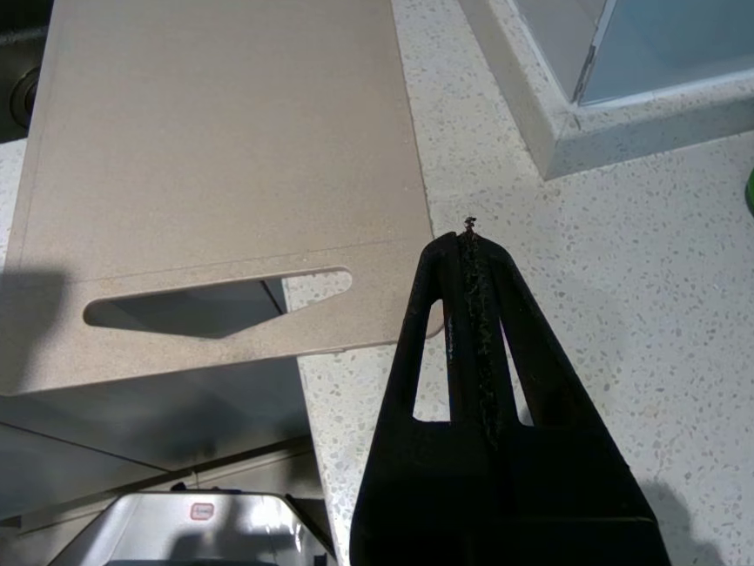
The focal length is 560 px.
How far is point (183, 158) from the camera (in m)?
0.355
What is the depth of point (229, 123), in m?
0.366
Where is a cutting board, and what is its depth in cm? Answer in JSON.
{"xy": [220, 171], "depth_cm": 35.1}
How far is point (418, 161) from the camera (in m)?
0.351
